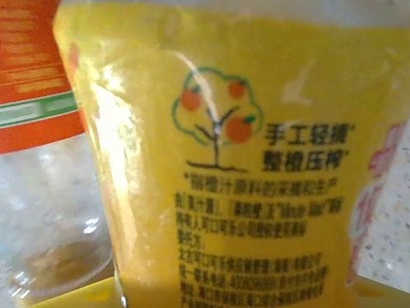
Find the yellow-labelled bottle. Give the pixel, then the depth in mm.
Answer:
[253, 166], 52 mm

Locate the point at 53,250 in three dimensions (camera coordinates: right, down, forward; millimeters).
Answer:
(-59, 38, 156)

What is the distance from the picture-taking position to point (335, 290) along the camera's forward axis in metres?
0.062

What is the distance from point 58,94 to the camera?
12.3 centimetres

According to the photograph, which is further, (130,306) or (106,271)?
(106,271)

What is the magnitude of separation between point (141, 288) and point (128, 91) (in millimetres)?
32

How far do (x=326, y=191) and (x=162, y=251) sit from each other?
0.085 ft

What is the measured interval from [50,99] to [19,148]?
1.8 centimetres

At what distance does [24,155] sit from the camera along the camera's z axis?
12.6 centimetres

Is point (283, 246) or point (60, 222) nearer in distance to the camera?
point (283, 246)

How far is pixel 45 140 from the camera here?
0.123 metres

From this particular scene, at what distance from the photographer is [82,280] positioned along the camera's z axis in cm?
15.0

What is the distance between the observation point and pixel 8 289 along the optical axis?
19.6 cm

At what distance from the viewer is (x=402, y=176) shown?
0.160 m

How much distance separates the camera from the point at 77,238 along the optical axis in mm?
165

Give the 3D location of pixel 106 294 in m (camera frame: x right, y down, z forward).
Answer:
(-0.020, 0.028, 0.080)

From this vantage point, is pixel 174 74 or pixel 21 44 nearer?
pixel 174 74
